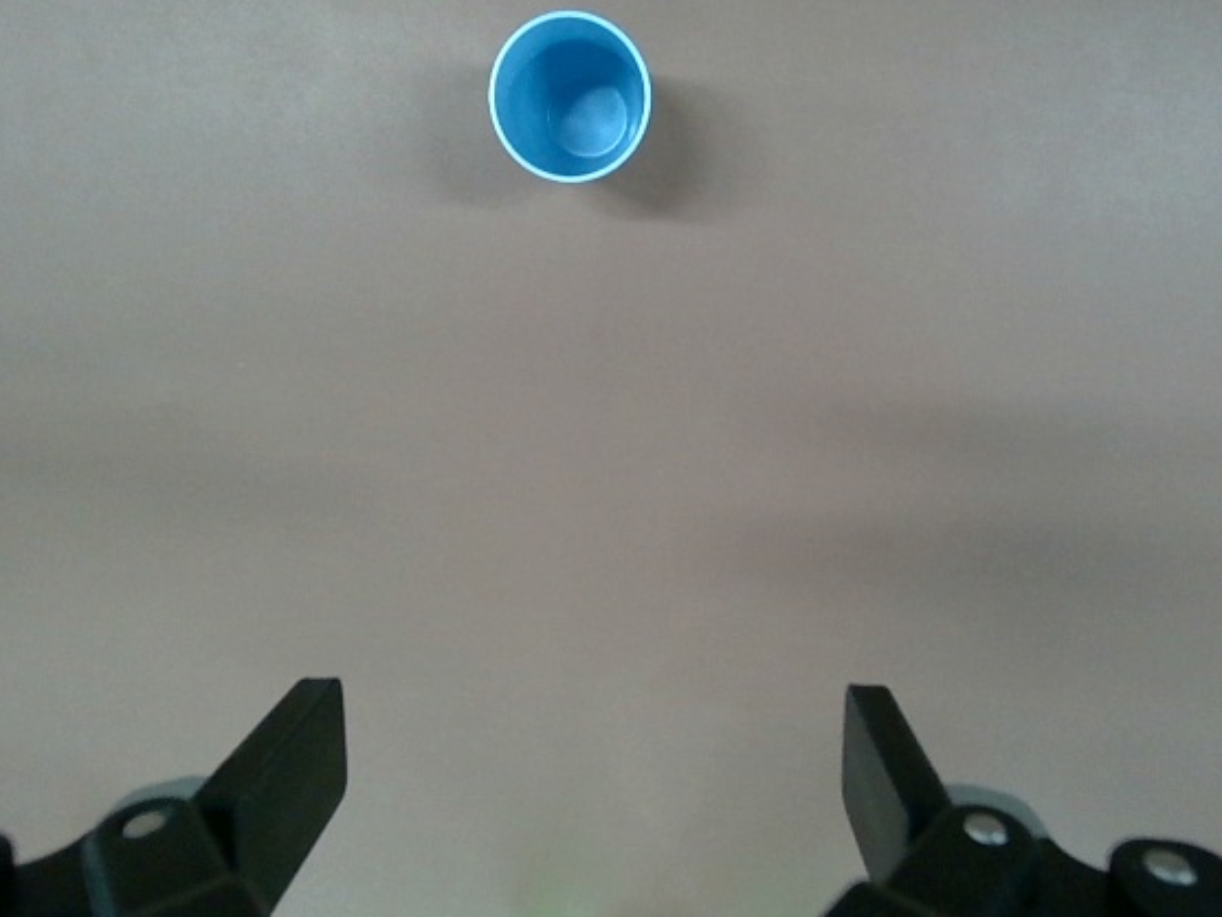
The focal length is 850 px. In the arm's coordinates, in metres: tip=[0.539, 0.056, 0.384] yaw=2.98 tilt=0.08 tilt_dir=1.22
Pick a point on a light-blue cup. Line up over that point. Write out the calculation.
Light-blue cup: at (572, 86)
Where the gripper would land: (644, 367)
Gap right in the image ≈ -0.041 m
Gap up in the image ≈ 0.170 m
Image right, in the arm's axes = (cos(yaw), sin(yaw)) = (cos(2.98), sin(2.98)) = (-0.987, 0.161)
Image up, in the arm's axes = (-sin(yaw), cos(yaw)) = (-0.161, -0.987)
Move = gap right * image right + gap up * image up = -0.041 * (-0.987, 0.161) + 0.170 * (-0.161, -0.987) = (0.013, -0.174) m
New position = tip + move = (0.539, 0.056) + (0.013, -0.174) = (0.552, -0.118) m
Length of the move = sqrt(0.013^2 + (-0.174)^2) = 0.174 m
Lined up already (within 0.02 m)? 0.174 >= 0.02, so no
